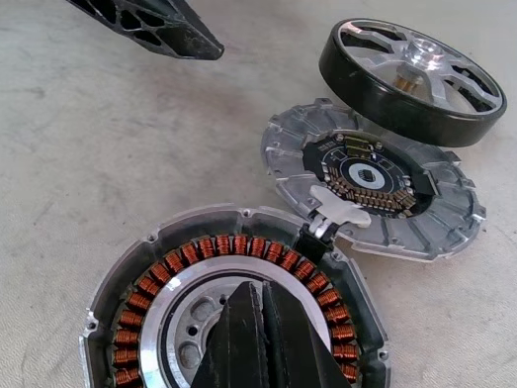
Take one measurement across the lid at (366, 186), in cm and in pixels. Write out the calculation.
Physical size ~ 9.0 cm
Opposite edges: (262, 142), (477, 234)
Apparent size = sqrt((477 - 262)**2 + (234 - 142)**2) = 234 px
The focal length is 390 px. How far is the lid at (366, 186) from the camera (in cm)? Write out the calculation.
Depth = focal length * physical size / apparent size = 390 * 9.0 / 234 = 15.0 cm
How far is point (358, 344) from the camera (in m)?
0.110
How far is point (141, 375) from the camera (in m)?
0.111
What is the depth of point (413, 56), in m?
0.189
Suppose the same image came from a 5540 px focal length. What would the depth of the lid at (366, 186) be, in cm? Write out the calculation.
Depth = focal length * physical size / apparent size = 5540 * 9.0 / 234 = 213.1 cm
